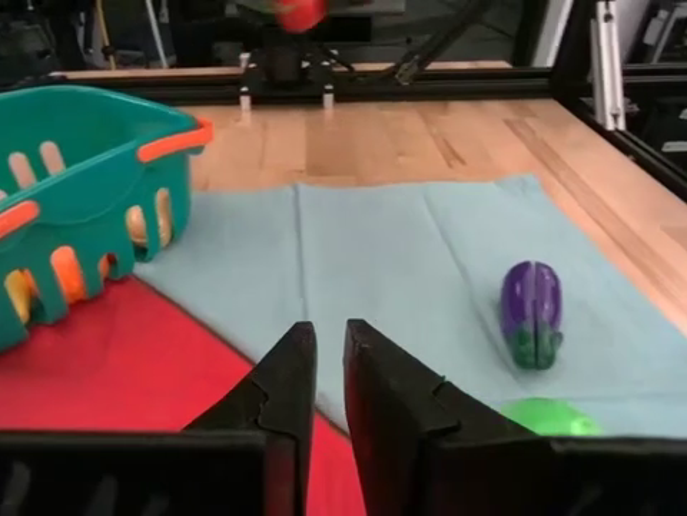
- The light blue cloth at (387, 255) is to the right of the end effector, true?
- yes
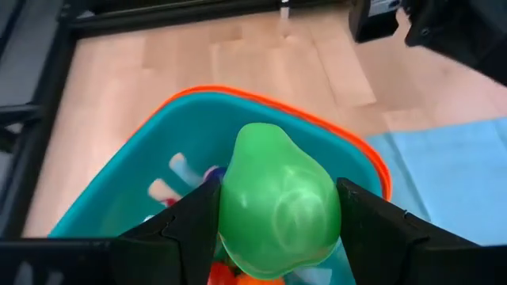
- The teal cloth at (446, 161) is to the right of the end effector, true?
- yes
